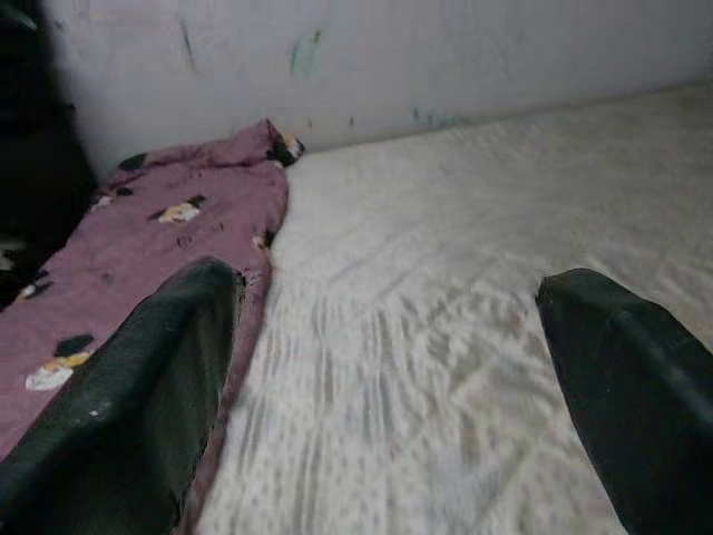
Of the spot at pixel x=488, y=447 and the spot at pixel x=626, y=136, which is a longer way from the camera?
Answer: the spot at pixel x=626, y=136
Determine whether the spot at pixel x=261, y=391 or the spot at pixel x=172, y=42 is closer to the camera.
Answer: the spot at pixel x=261, y=391
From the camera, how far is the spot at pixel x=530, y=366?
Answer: 499 millimetres
